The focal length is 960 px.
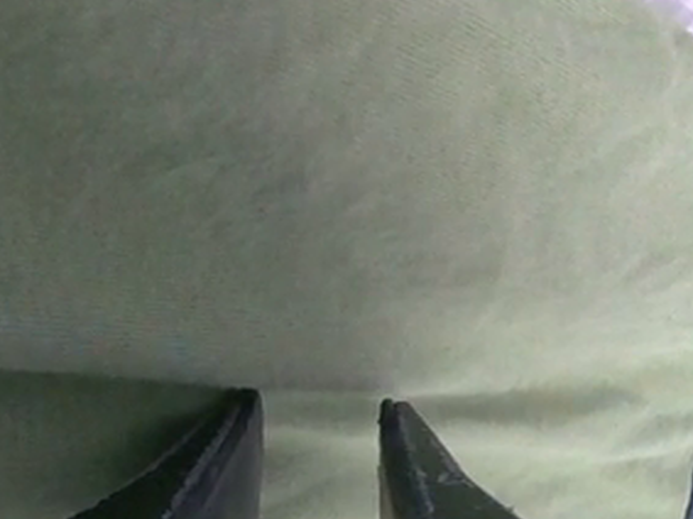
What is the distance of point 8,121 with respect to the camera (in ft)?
0.309

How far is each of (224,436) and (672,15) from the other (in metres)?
0.096

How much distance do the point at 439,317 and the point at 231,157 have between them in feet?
0.171

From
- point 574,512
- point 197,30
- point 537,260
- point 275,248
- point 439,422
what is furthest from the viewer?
point 574,512

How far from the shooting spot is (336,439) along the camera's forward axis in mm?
159

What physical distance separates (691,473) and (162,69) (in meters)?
0.212

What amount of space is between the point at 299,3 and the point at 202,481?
0.053 meters

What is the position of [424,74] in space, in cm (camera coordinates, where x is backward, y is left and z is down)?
(-11.8, -1.0, -2.2)

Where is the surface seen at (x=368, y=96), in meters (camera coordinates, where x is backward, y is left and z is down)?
(-0.115, -0.003, -0.019)

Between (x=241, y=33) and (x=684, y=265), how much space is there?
0.108 meters

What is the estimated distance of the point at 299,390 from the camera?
0.146 meters

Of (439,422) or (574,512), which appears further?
(574,512)

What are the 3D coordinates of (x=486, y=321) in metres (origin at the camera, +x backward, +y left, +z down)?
(-0.155, -0.023, 0.010)

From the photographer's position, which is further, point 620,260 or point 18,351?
point 620,260

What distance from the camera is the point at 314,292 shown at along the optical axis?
131 mm

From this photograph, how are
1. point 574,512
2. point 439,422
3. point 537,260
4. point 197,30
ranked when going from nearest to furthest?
point 197,30 → point 537,260 → point 439,422 → point 574,512

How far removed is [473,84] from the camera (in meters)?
0.124

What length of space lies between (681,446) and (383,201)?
0.154 m

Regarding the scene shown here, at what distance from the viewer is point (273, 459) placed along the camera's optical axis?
15.3 centimetres

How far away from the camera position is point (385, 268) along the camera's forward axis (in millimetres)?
135

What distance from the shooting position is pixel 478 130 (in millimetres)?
128

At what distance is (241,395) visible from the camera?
0.139 m
